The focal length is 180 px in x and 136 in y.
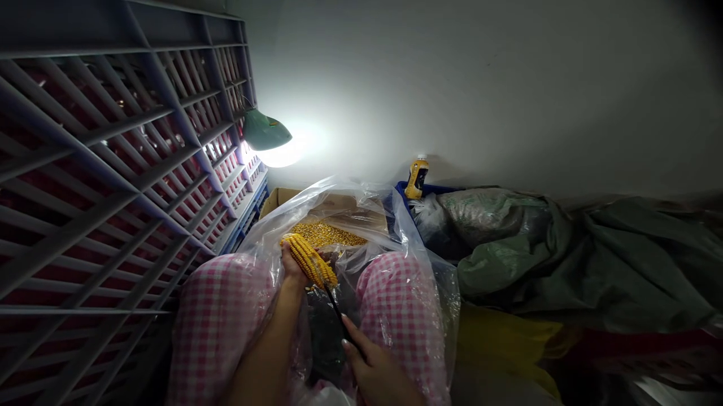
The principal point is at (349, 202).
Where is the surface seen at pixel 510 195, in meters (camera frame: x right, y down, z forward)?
(0.529, -0.031, 0.583)

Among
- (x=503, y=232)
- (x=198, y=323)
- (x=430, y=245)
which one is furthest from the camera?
(x=430, y=245)

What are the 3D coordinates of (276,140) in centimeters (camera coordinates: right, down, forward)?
(-15.6, -17.6, 37.8)

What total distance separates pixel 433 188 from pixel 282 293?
2.532ft

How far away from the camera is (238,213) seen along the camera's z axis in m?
0.443

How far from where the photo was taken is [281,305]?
12.20 inches

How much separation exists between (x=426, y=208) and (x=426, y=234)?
12.7 centimetres

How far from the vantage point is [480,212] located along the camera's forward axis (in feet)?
1.865

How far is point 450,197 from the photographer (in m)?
0.694

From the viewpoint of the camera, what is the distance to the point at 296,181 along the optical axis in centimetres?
75.3

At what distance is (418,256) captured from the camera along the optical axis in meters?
0.342

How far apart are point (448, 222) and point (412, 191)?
0.203 metres

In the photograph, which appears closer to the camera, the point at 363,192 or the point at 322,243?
the point at 363,192

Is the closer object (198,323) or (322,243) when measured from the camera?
(198,323)

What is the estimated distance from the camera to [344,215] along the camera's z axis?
0.796 m

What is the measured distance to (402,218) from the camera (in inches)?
17.63

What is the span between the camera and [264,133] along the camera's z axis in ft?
1.175

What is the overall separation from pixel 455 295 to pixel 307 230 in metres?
0.618

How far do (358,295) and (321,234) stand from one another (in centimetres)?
42.4

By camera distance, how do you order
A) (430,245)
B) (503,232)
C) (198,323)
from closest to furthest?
(198,323), (503,232), (430,245)

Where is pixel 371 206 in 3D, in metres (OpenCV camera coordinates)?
(0.084, 0.020, 0.681)

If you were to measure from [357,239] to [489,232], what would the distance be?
491 millimetres
